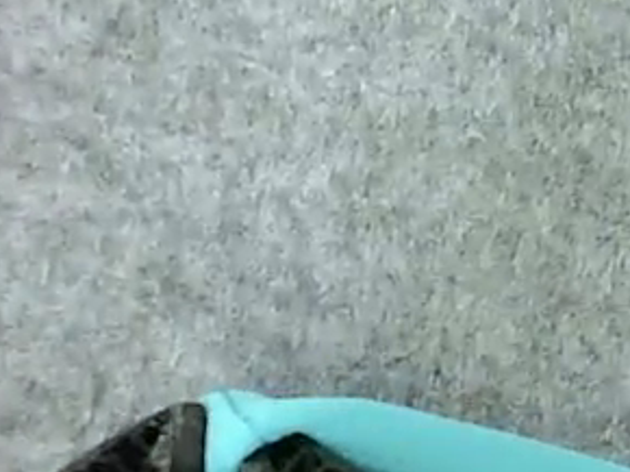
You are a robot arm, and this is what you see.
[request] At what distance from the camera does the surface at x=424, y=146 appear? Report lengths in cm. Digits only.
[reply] 16.9
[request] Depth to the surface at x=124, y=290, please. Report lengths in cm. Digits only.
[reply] 15.2
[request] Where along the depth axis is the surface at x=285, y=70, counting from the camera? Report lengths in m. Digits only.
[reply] 0.165
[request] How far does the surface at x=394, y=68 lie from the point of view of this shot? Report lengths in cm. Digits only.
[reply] 17.0
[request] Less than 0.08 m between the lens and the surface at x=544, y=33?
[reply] No.
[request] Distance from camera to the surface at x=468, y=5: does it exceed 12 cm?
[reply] Yes.
